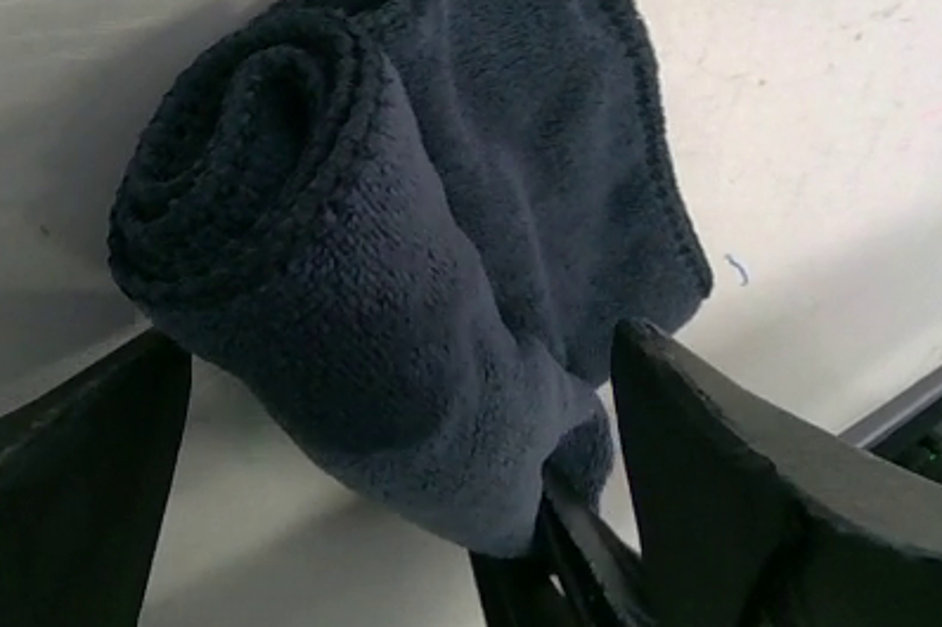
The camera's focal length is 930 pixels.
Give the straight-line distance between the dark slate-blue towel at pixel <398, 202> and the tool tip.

Looks like 1.2in.

